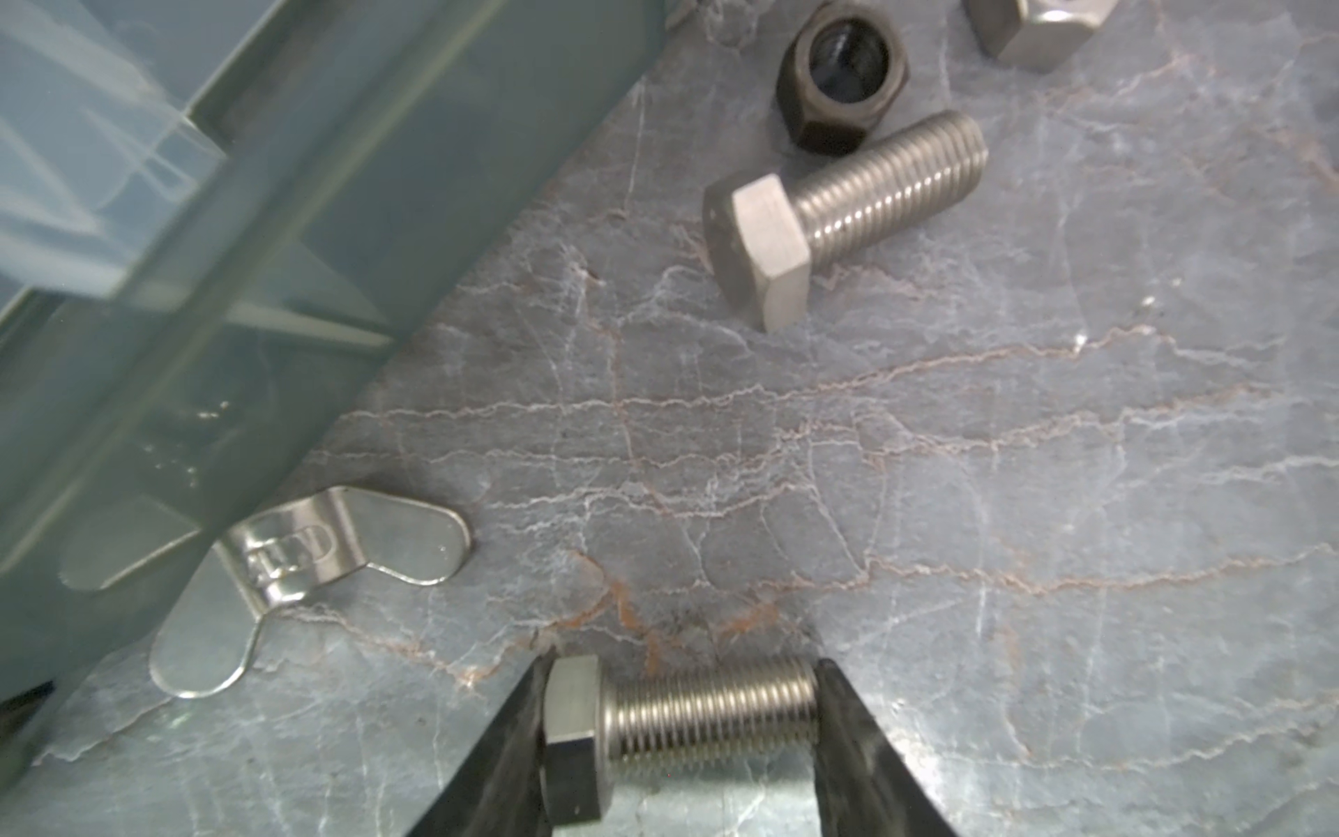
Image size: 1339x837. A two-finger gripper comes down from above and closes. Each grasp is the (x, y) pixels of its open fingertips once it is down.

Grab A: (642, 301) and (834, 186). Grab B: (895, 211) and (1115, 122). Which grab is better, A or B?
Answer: A

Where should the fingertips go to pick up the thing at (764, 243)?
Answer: [[667, 306], [831, 227]]

